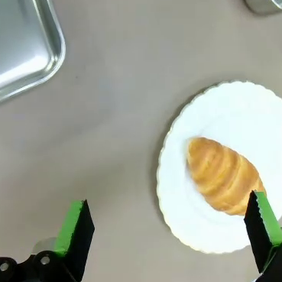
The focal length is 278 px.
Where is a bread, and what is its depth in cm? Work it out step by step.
Position in the image: (224, 173)
Edges: (201, 194), (238, 153)
Size in pixels = √((238 - 201)² + (194 - 153)²) = 55 px
Physical size ≈ 6.4 cm
Depth = focal length · physical size / size in pixels = 278 · 6.4 / 55 = 32.3 cm
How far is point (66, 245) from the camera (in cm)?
10.4
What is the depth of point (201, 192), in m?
0.31
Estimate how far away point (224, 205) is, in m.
0.30
